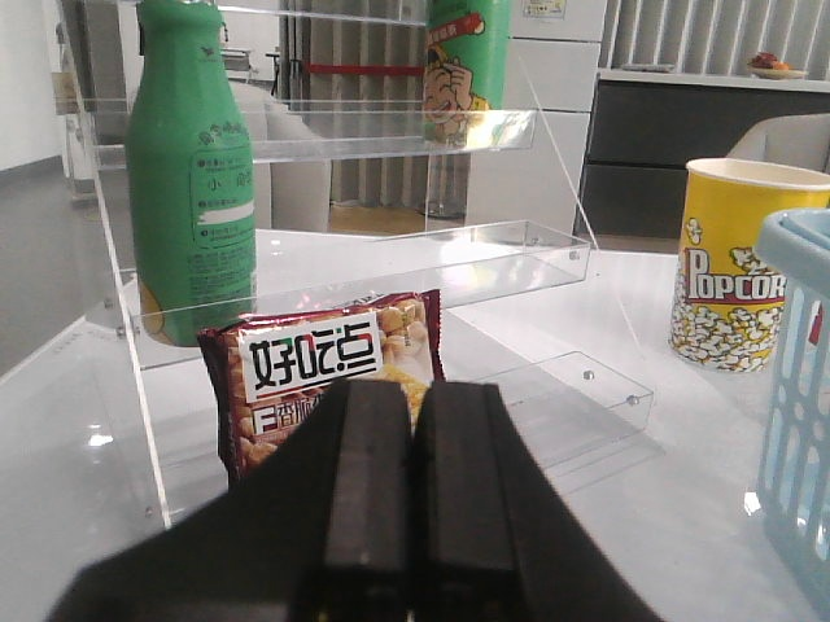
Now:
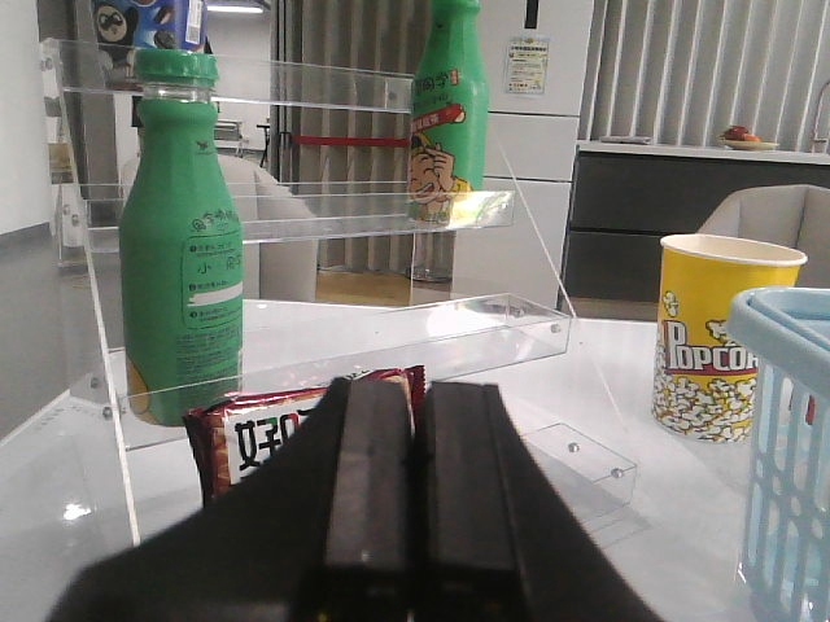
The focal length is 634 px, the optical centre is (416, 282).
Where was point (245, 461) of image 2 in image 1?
[261, 381]
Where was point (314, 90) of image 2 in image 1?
[324, 3]
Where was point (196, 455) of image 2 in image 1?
[211, 374]
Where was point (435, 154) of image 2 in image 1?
[452, 69]
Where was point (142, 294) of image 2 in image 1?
[150, 212]
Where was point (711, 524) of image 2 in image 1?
[726, 450]
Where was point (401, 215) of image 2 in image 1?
[416, 137]
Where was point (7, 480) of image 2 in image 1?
[26, 400]
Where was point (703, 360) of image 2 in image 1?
[725, 289]
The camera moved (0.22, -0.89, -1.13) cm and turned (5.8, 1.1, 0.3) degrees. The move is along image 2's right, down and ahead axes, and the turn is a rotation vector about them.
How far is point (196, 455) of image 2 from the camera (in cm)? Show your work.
In image 1: (211, 374)
Lens distortion: small
With the camera's turn undone = (211, 374) rotated by (-5.8, -1.1, -0.3) degrees = (194, 443)
Shift in y = 443 - 455 = -12 px
Pixels from centre = 443 - 282 = 161 px
Depth = (focal length * move down - pixels from centre * move ahead) / shift = (634 * (-0.89) - 161 * (-1.13)) / (-12) = (-564.26 - (-181.93)) / (-12) = -382.33 / (-12) = 31.9 cm
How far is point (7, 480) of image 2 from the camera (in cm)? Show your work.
In image 1: (26, 400)
Lens distortion: small
With the camera's turn undone = (26, 400) rotated by (-5.8, -1.1, -0.3) degrees = (0, 472)
Shift in y = 472 - 480 = -8 px, too small to triangulate
Depth: about 47.4 cm
